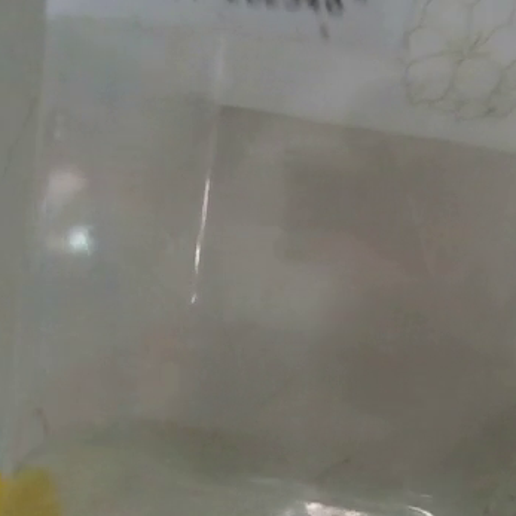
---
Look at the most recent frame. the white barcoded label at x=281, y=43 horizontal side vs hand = left
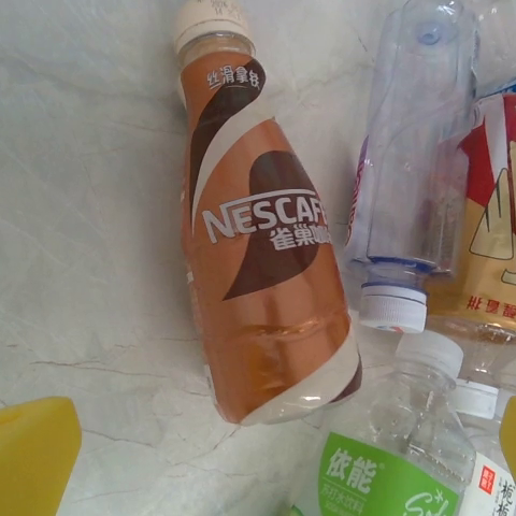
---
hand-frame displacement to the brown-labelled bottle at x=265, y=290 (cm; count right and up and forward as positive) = [-0.7, 0.2, 5.2]
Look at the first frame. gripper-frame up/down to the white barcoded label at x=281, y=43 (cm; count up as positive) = 6.5
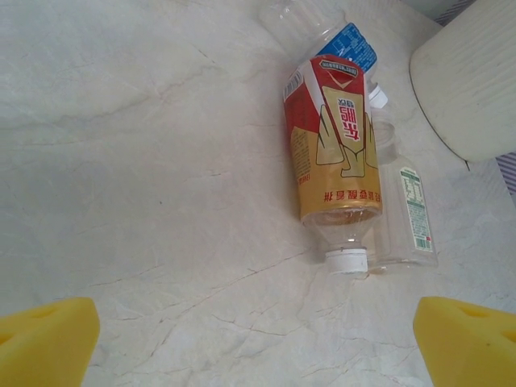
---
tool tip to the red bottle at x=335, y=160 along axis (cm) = 15.7
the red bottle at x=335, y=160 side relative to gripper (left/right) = right
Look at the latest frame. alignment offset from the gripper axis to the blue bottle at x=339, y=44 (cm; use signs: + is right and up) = [8.1, 7.0]
